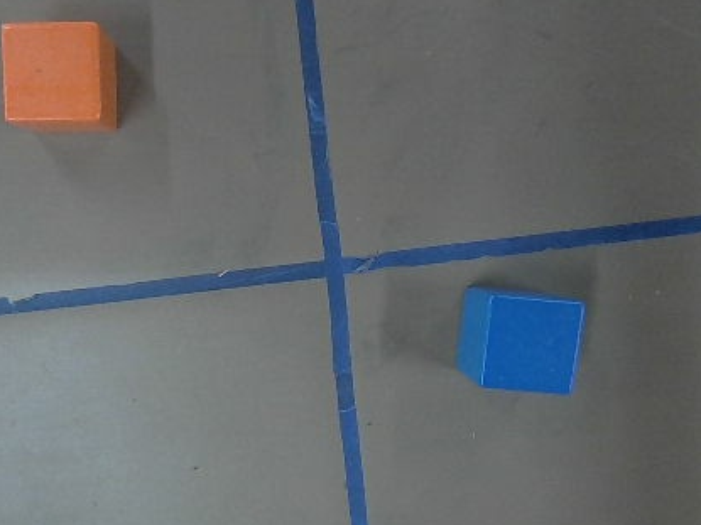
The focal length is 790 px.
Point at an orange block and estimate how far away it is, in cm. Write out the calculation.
Pixel: (59, 80)
Endpoints: (4, 76), (115, 76)
Apparent span = 115 - 4 = 111 px
True span: about 5.7 cm
Distance from the camera = focal length * true span / apparent span = 790 * 5.7 / 111 = 40.6 cm
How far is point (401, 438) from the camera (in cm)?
46.2
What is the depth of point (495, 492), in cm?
46.5
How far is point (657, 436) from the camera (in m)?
0.46
